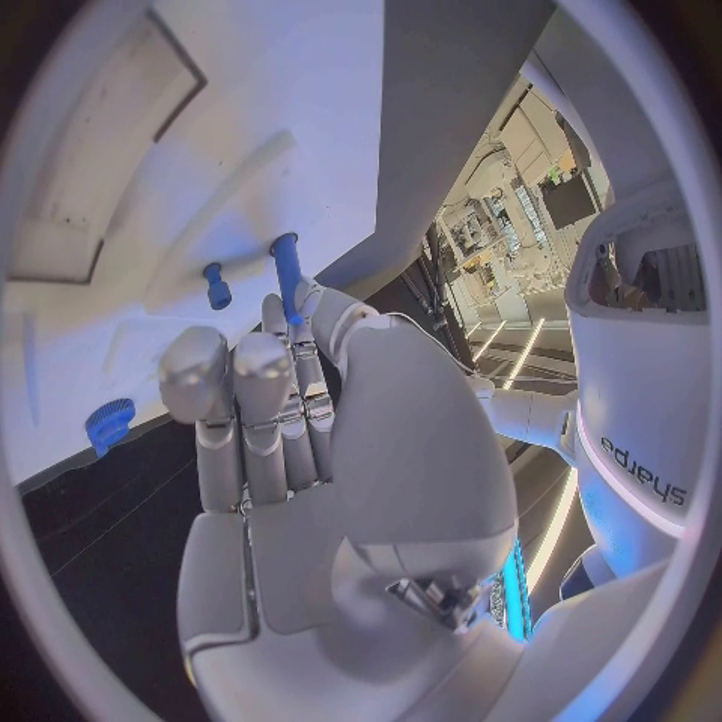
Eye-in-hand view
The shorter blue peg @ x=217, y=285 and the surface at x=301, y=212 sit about 7 centimeters from each other.
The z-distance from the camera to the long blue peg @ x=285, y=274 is 12 centimeters.
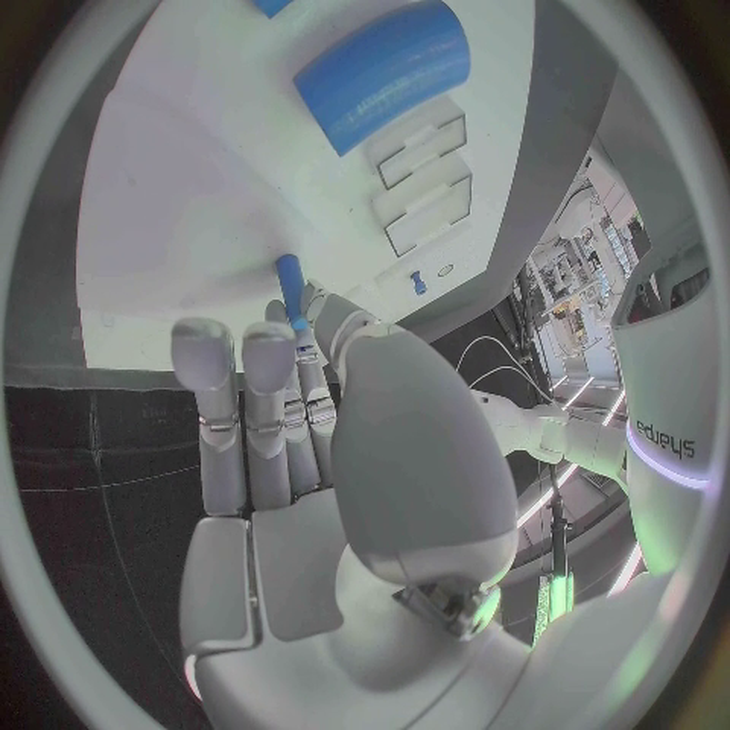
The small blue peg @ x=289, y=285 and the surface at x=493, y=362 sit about 78 centimeters from each other.
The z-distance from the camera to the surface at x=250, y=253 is 12 centimeters.
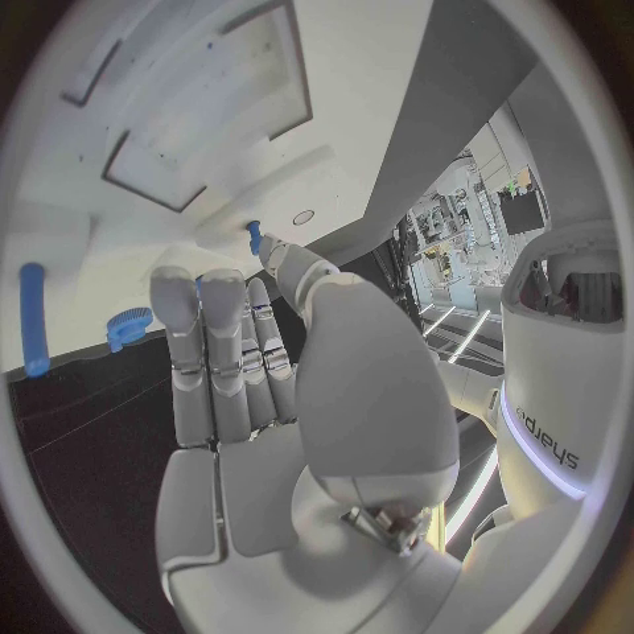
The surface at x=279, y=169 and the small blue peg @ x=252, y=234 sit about 5 centimeters from each other.
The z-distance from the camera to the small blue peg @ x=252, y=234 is 13 centimeters.
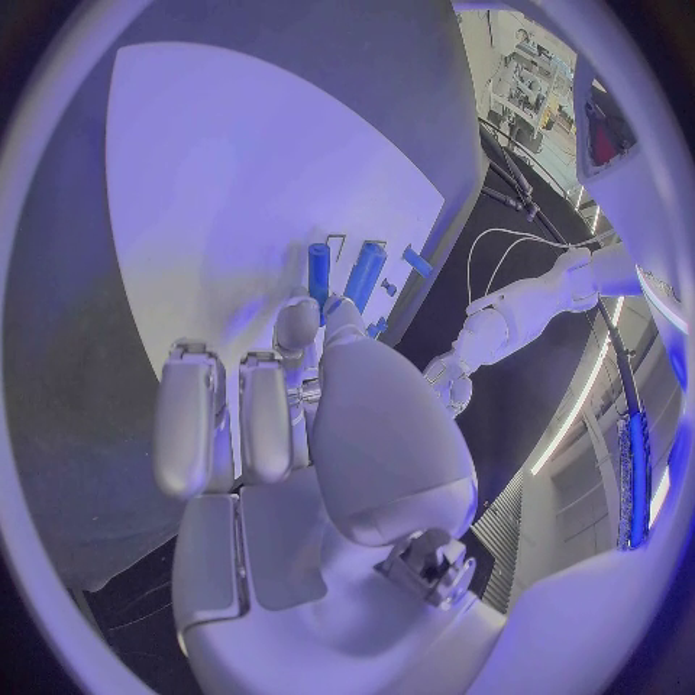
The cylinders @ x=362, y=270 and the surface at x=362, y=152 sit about 7 centimeters from each other.
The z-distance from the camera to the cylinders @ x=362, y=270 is 16 centimeters.
